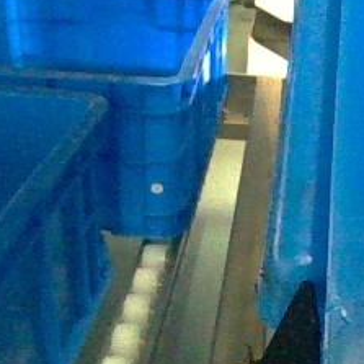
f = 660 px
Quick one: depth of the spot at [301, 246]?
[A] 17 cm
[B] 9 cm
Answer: B
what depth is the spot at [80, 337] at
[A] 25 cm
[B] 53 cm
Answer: B
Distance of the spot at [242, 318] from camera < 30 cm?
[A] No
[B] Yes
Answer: A
